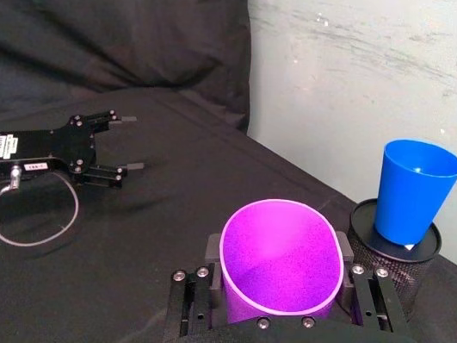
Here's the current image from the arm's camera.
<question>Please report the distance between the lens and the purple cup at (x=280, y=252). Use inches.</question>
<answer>6.7 in</answer>
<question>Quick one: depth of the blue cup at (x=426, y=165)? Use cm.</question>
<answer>31.4 cm</answer>
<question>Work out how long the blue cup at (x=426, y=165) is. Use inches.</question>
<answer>3.8 in</answer>
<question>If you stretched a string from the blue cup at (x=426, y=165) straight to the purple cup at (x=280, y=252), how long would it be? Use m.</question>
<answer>0.208 m</answer>
